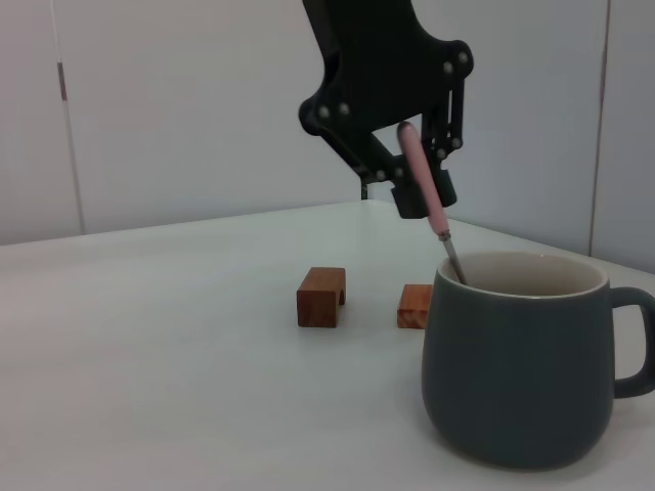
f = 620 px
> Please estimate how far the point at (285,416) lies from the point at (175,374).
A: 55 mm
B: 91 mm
B: 91 mm
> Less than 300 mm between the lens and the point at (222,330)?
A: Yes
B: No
B: No
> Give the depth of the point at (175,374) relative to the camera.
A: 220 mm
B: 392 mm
B: 392 mm
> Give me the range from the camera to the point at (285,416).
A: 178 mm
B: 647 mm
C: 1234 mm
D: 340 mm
D: 340 mm
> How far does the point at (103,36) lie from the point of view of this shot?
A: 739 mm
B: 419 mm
A: 739 mm
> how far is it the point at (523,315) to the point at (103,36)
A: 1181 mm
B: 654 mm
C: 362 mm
B: 654 mm
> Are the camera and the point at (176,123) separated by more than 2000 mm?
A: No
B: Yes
A: No
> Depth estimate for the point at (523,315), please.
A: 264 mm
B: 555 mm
A: 264 mm
